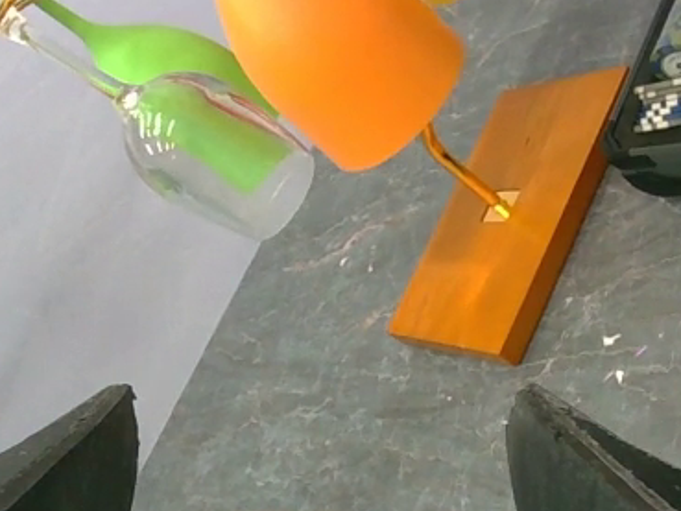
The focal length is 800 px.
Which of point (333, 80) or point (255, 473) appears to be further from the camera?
point (255, 473)

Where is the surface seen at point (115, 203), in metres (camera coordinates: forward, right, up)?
(0.876, -0.247, 0.056)

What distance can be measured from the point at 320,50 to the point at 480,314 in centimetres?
23.5

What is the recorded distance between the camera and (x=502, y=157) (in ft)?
1.901

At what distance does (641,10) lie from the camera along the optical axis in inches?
22.99

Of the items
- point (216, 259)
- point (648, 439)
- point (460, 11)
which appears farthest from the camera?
point (216, 259)

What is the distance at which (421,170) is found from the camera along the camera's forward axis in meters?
0.698

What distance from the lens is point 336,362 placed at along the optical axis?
2.114 feet

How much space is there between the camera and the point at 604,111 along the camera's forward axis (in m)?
0.523

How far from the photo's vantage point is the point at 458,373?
0.526 metres

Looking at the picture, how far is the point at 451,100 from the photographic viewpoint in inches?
28.59

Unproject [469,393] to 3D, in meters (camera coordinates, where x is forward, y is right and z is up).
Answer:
(0.507, 0.083, -0.089)

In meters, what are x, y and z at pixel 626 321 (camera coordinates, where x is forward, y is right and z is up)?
(0.443, 0.159, -0.037)

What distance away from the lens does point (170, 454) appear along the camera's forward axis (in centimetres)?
78.5

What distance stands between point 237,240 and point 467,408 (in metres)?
0.489

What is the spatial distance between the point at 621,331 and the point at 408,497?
0.554 ft

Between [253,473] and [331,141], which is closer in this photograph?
[331,141]

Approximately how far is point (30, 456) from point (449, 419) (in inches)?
16.85

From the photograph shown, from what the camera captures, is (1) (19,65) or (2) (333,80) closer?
(2) (333,80)

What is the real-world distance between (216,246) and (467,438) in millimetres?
515

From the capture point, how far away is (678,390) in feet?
1.302

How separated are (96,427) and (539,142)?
0.481 metres

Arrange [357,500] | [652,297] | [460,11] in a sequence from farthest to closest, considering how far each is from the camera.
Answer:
[460,11] > [357,500] > [652,297]
